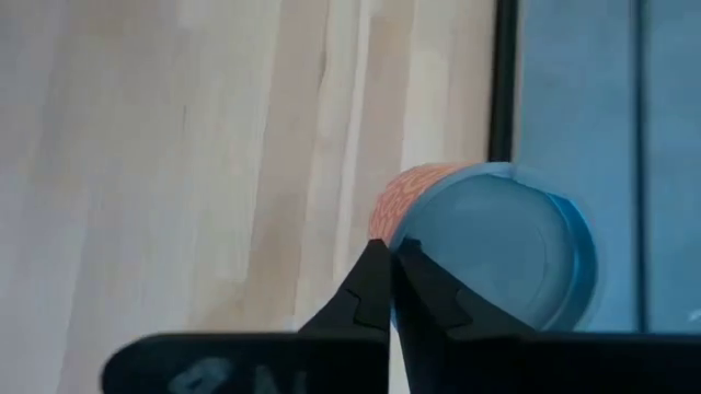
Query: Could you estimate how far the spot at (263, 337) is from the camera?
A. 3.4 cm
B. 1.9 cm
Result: A.
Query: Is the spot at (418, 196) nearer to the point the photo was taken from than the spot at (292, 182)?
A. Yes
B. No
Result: A.
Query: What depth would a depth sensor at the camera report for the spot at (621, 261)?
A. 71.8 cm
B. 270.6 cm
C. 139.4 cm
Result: C.
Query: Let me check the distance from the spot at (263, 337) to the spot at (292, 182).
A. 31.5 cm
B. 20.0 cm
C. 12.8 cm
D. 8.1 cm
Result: A.
